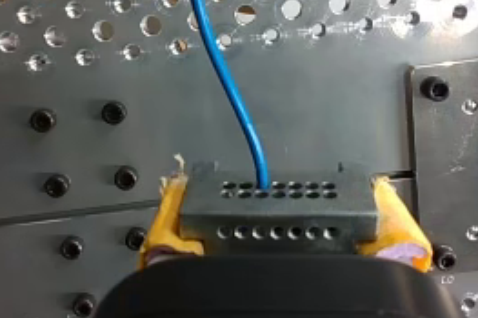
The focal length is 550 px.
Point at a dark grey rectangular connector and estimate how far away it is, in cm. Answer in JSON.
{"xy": [311, 215], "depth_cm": 10.8}
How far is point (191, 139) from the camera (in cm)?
24.4
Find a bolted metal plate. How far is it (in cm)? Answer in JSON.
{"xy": [469, 124], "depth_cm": 24.1}
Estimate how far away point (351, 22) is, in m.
0.23
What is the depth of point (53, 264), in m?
0.26
